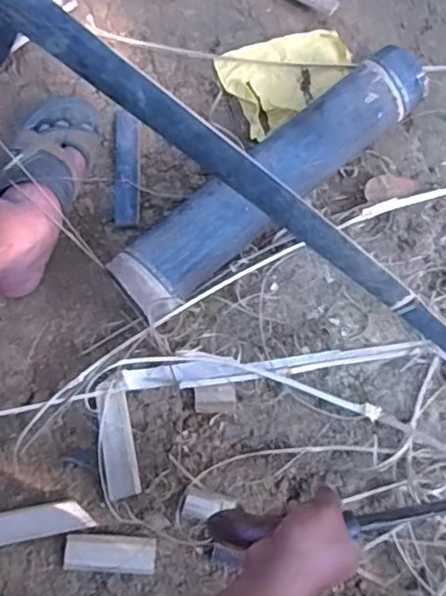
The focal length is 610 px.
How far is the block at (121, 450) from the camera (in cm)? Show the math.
Edges: (106, 385), (123, 501)
Physical size: about 13.8 cm
Apparent size = sqrt((123 - 106)^2 + (501 - 385)^2) = 117 px
Distance = focal length * physical size / apparent size = 610 * 13.8 / 117 = 71.9 cm
